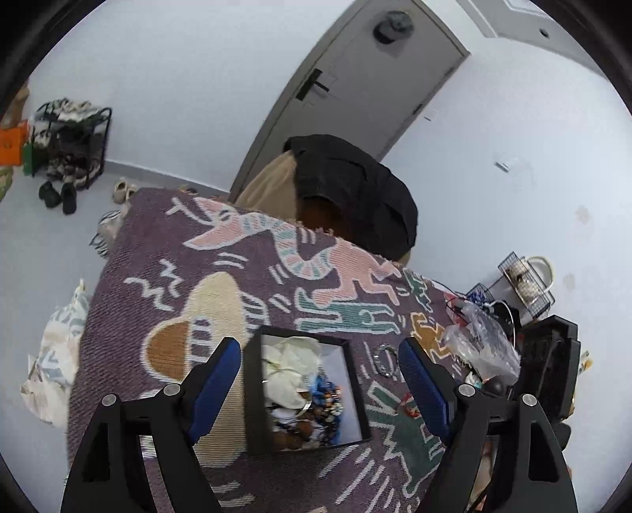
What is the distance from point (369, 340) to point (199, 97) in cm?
152.4

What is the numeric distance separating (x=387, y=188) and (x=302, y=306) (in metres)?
0.51

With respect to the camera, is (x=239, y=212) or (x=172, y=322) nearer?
(x=172, y=322)

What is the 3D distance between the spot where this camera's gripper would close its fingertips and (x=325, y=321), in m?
0.22

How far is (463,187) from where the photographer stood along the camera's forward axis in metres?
1.07

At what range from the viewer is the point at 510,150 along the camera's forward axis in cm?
82.1

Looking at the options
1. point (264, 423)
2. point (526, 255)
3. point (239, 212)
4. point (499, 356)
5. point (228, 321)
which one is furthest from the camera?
point (526, 255)

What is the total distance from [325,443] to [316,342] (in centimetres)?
10.8

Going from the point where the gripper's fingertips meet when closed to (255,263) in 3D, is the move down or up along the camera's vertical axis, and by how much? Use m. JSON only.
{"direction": "up", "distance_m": 0.051}

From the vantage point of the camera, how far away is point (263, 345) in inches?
8.75

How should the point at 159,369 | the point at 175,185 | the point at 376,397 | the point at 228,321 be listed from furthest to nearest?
1. the point at 175,185
2. the point at 376,397
3. the point at 228,321
4. the point at 159,369

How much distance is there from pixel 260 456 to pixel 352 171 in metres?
0.63

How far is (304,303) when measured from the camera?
0.34m

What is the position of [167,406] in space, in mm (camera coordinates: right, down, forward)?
(-51, 45, 62)

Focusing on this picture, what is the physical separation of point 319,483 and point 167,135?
1721 mm

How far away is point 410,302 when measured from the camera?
537 mm

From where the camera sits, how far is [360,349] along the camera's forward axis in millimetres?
344

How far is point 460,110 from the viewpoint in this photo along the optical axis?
3.541 feet

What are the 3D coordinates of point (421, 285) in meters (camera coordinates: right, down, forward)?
(0.276, 0.028, 0.608)

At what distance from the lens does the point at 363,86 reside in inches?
46.69

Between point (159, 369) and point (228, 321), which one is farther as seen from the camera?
point (228, 321)

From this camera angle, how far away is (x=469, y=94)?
1.01 meters

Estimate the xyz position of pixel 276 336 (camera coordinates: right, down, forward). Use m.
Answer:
(-0.040, 0.059, 0.224)

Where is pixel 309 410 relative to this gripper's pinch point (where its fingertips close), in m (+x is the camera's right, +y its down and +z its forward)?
(-0.008, 0.099, 0.082)

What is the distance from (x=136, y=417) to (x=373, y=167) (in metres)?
0.73

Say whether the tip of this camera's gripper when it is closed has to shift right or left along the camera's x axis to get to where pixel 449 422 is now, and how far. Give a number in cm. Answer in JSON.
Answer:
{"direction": "right", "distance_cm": 4.6}

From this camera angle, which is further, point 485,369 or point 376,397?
point 485,369
